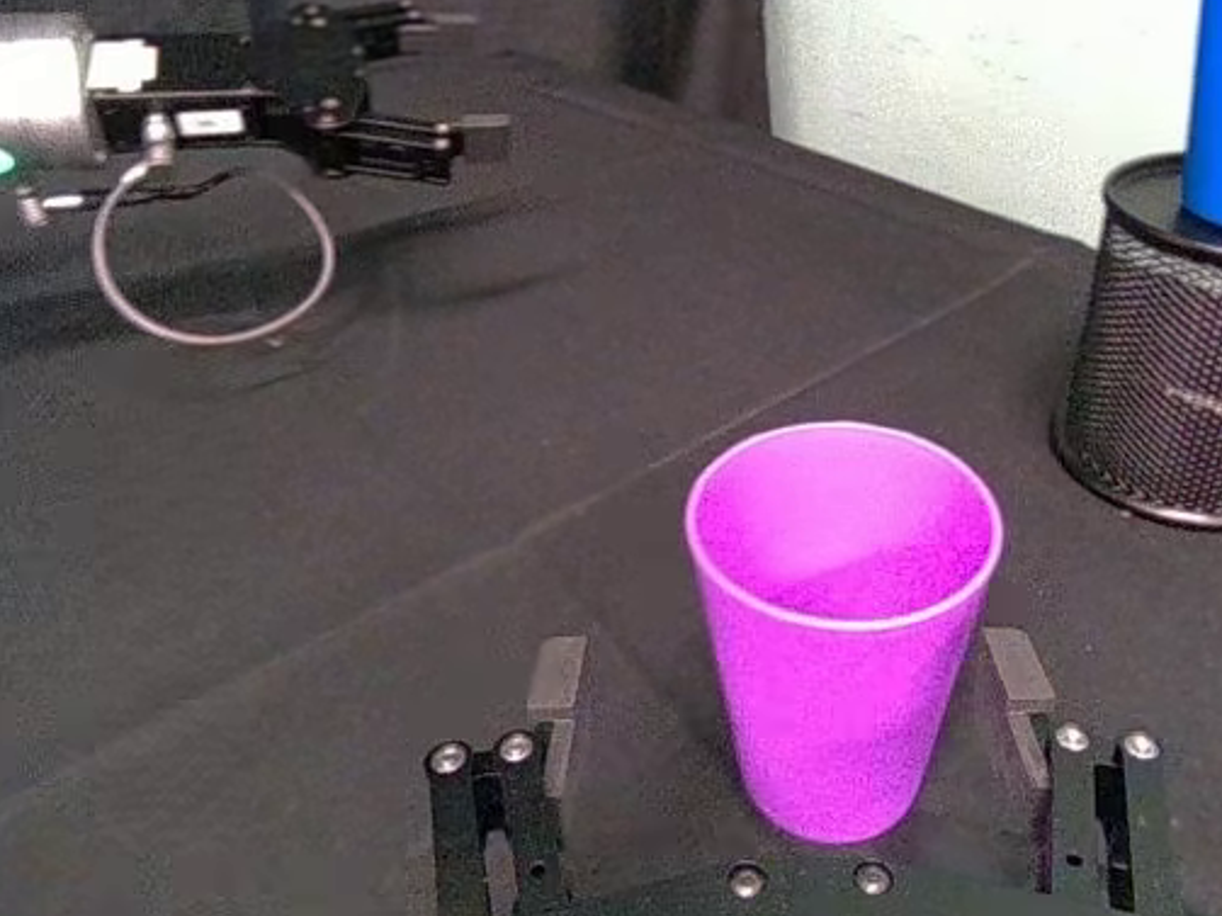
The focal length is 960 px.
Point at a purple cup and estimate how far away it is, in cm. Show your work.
Position in the image: (844, 538)
Edges: (819, 422), (909, 811)
Size in the image = √((909 - 819)² + (811 - 422)²) = 399 px
True size ≈ 9.2 cm
Distance from the camera = focal length × true size / size in the image = 960 × 9.2 / 399 = 22.1 cm
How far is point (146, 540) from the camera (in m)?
0.315
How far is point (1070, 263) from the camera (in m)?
0.477
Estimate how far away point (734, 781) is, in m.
0.234
